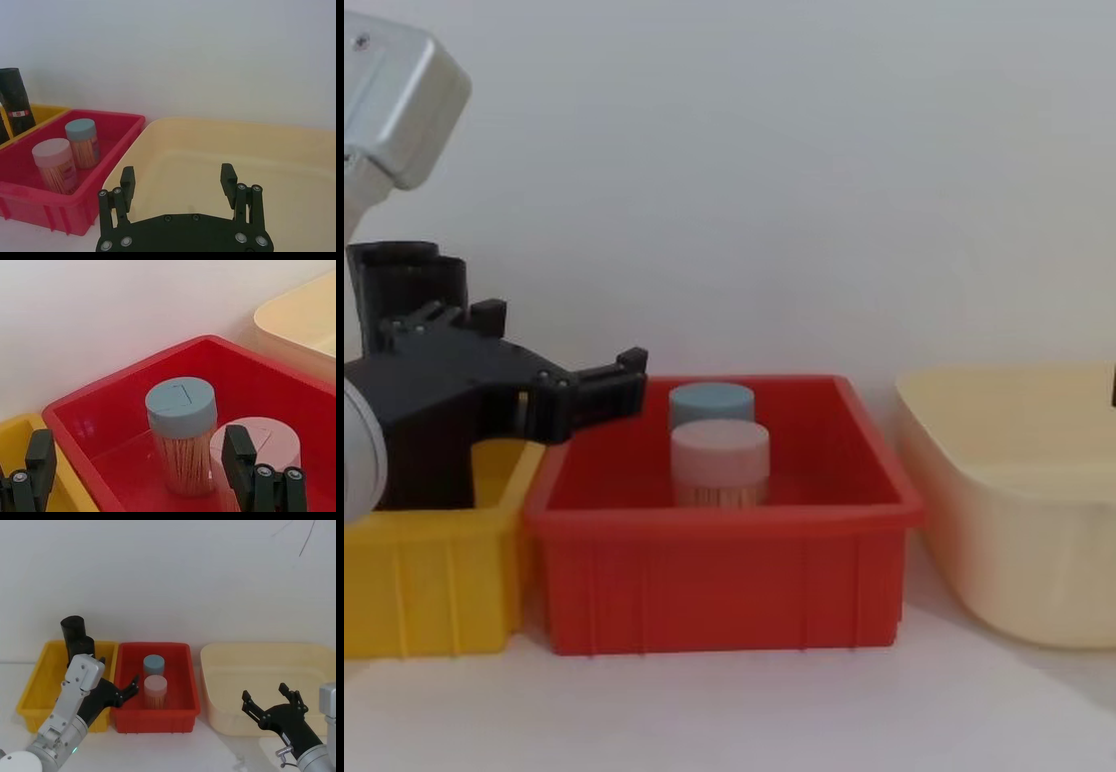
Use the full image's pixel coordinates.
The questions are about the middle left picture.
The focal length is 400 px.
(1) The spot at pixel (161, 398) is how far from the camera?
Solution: Close to 30.0cm.
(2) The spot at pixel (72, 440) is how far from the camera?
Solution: Close to 29.5cm.
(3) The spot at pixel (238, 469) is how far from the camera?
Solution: Close to 15.8cm.
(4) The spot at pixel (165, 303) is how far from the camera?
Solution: Close to 38.2cm.
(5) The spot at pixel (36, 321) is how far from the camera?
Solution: Close to 31.7cm.
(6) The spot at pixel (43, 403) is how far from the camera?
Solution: Close to 35.2cm.
